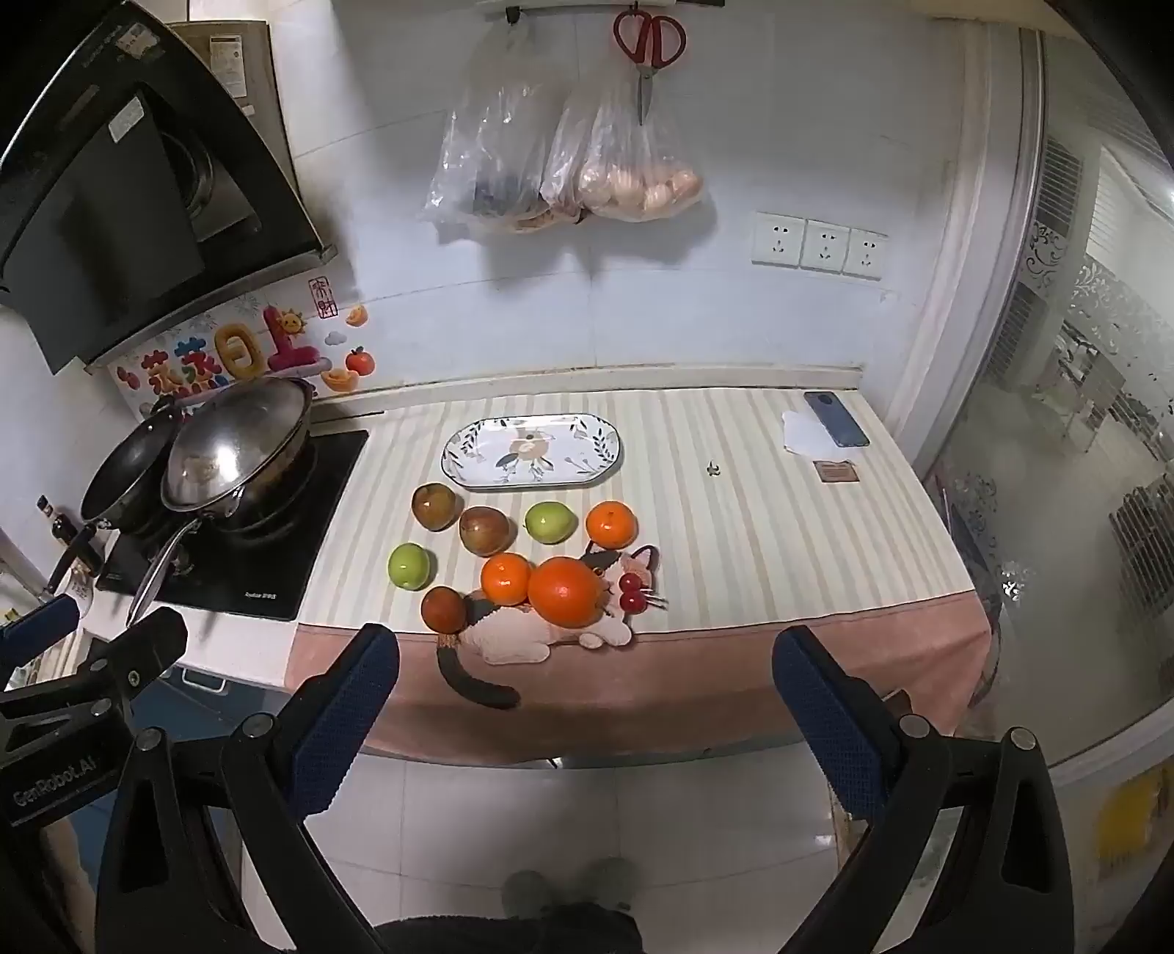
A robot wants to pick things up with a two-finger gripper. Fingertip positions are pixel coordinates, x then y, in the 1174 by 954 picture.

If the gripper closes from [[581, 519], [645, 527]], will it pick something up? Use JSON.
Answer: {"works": true}

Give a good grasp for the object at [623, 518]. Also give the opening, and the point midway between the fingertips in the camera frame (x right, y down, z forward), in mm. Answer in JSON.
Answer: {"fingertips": [[580, 529], [642, 528]], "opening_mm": 81, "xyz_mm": [37, 40, 595]}

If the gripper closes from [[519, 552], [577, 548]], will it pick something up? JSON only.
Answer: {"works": false, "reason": "misses"}

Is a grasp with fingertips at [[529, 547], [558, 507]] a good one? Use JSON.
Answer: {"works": true}

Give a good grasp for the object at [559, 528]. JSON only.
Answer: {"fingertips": [[522, 530], [578, 529]]}

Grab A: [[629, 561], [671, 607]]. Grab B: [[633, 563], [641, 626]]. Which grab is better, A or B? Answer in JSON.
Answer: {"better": "B", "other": "slips"}

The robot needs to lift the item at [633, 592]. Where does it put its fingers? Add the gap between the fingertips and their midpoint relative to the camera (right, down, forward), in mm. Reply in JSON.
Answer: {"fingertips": [[625, 567], [642, 622]], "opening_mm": 81, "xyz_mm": [60, 116, 539]}

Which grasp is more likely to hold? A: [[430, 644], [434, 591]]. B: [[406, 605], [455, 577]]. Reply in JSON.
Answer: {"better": "A", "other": "misses"}

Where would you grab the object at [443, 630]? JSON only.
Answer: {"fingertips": [[421, 632], [471, 599]]}

